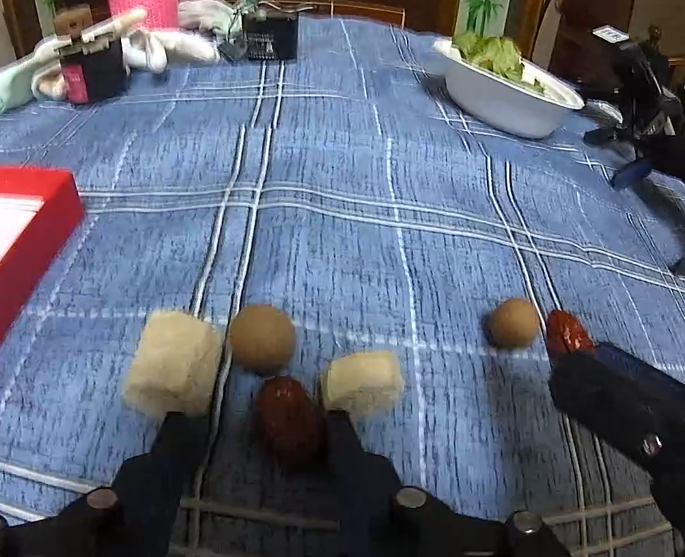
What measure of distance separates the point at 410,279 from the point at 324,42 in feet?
1.21

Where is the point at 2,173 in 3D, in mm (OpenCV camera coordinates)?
(-180, -65, 156)

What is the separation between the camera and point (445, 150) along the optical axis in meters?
0.27

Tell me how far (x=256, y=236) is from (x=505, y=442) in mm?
136

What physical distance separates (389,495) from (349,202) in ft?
0.51

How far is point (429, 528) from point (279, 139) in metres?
0.23

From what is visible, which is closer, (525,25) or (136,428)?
(136,428)

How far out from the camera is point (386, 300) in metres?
0.17

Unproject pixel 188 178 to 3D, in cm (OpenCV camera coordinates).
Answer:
(-8.2, -5.7, 20.4)

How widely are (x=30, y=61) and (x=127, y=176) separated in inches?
8.45

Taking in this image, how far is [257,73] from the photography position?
1.047 feet

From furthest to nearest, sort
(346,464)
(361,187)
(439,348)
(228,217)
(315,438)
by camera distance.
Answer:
(361,187) > (228,217) > (439,348) > (315,438) > (346,464)

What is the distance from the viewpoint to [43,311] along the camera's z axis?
0.14 meters

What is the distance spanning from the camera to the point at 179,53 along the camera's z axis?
302mm

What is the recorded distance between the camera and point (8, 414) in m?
0.10

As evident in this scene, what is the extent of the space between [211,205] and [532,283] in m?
0.17

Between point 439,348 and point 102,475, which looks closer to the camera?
point 102,475

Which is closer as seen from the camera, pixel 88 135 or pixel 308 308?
pixel 308 308

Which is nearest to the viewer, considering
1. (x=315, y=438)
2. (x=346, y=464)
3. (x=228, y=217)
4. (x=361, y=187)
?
(x=346, y=464)

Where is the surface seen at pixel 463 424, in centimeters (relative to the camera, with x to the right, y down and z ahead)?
(4.6, 5.1, 13.4)

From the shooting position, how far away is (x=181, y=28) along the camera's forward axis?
16.27 inches

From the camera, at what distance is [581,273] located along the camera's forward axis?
0.680ft

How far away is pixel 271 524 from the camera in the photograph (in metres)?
0.10
